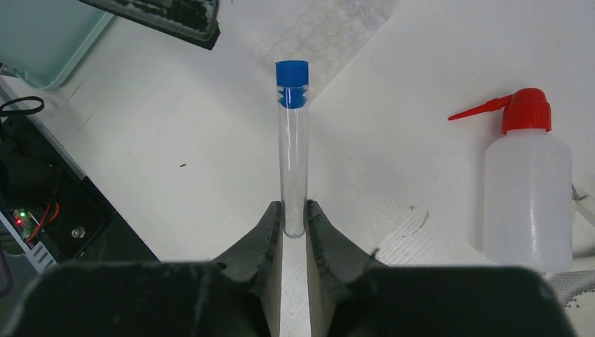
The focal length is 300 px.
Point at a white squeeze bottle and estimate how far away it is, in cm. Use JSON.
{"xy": [527, 206], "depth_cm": 23.8}
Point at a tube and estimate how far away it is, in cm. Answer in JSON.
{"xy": [292, 69], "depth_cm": 11.5}
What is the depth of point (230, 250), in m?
0.086
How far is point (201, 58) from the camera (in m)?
0.350
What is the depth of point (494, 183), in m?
0.250
